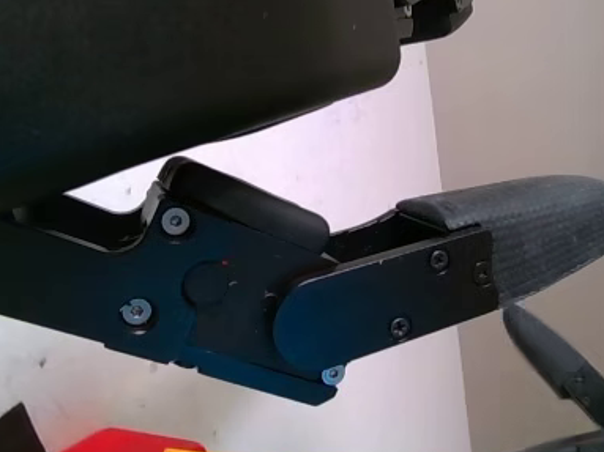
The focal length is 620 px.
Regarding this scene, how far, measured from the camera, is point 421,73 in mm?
579

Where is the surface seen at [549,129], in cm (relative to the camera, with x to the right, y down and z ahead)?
(23.2, -9.0, 56.2)

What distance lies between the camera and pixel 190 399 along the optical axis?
0.872 ft

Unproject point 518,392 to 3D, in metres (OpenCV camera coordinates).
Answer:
(0.259, 0.200, 0.725)

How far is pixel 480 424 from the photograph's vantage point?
2.521ft

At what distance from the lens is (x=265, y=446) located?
330 millimetres

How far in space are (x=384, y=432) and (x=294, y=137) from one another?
27.8 centimetres

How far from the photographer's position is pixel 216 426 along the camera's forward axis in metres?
0.286

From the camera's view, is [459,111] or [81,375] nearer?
[81,375]

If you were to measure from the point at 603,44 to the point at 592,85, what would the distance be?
1.44 inches

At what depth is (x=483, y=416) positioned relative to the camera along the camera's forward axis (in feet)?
2.500

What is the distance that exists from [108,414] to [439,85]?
46.0 centimetres

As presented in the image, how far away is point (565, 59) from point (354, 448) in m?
0.375

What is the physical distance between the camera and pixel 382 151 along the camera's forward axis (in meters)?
0.488

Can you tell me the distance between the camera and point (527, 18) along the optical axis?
1.730 ft

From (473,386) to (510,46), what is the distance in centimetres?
41.3

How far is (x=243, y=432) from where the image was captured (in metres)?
0.307

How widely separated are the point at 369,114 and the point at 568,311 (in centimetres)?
33.5

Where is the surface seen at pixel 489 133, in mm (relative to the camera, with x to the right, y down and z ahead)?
(182, -90, 585)

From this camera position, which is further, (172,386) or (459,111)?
(459,111)
